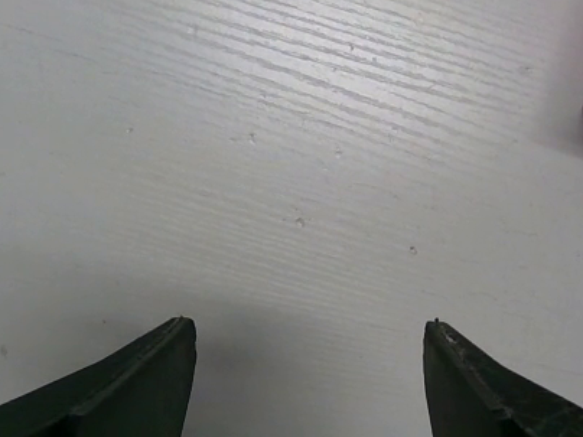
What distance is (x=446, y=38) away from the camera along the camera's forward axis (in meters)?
0.255

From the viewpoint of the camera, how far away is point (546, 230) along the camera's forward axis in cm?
26.6

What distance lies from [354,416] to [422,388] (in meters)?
0.036

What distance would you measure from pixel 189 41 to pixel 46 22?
0.056 meters

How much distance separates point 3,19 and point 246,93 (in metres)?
0.099

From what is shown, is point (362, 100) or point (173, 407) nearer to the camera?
point (173, 407)

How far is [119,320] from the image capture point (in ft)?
0.827

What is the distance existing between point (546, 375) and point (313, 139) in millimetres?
165

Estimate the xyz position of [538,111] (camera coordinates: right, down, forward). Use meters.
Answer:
(0.115, -0.050, 0.261)

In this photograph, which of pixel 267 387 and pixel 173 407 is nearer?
pixel 173 407

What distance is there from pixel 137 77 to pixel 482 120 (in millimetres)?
152

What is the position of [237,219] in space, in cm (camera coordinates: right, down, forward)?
(-2.3, 0.1, 25.3)

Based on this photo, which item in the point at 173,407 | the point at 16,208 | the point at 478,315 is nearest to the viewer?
the point at 173,407

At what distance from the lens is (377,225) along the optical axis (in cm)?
25.9

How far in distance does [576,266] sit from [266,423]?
0.169 meters

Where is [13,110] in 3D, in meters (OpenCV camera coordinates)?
(-0.113, -0.044, 0.242)

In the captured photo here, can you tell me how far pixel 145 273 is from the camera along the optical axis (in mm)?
252

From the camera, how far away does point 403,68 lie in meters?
0.254

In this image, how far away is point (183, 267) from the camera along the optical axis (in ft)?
0.829

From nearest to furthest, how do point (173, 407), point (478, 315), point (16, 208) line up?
point (173, 407) < point (16, 208) < point (478, 315)

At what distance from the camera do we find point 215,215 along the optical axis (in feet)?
0.827

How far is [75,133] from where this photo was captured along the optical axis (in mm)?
245

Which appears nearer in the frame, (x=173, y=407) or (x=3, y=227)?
(x=173, y=407)
